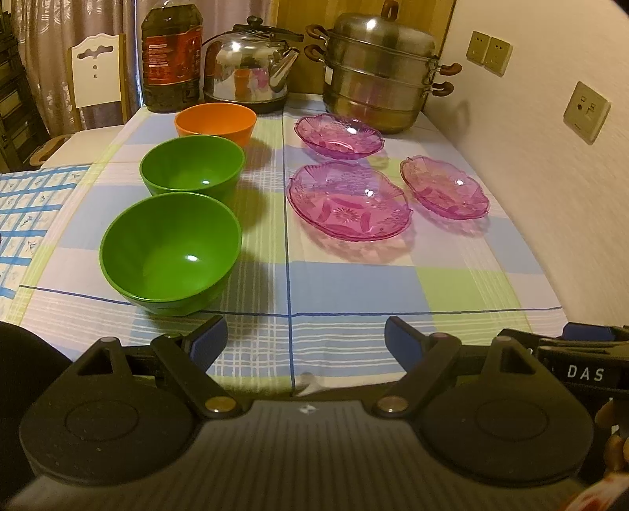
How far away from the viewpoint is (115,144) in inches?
20.36

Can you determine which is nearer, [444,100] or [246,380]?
[246,380]

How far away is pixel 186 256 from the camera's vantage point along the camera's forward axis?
0.334 metres

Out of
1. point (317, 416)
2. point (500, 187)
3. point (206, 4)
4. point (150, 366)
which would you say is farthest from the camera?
point (206, 4)

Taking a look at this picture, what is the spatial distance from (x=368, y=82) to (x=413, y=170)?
0.763 ft

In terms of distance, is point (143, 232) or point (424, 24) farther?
point (424, 24)

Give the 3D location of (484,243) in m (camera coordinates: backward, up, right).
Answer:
(-0.447, 0.009, 0.310)

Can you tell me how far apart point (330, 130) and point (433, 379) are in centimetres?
62.8

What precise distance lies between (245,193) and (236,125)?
17.8 cm

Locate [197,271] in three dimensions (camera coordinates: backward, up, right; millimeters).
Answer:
(-326, -26, -126)

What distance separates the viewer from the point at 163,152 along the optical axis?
39.4cm

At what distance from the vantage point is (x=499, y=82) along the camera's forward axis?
1.663 feet

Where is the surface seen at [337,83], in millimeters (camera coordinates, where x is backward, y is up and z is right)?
(-615, 388, 72)

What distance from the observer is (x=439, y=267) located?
0.396 metres

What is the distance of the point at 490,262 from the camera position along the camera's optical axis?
417 millimetres

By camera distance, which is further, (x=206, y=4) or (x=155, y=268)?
(x=206, y=4)

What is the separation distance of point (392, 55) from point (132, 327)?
0.670 metres

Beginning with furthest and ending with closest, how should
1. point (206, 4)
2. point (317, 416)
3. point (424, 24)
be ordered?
1. point (206, 4)
2. point (424, 24)
3. point (317, 416)

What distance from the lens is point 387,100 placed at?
23.28 inches

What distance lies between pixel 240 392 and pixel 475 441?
0.828 ft

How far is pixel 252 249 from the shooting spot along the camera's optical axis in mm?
379

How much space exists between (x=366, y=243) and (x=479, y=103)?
1.802 ft

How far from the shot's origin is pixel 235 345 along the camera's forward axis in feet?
0.939
